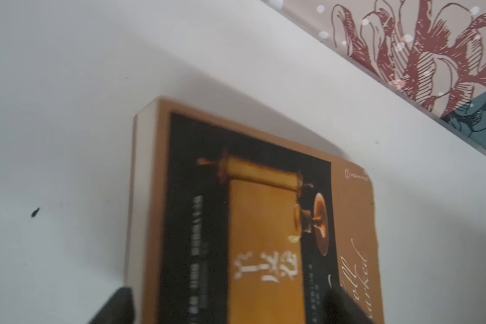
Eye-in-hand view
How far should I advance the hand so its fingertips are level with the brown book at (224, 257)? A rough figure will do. 3 centimetres along the approach axis.
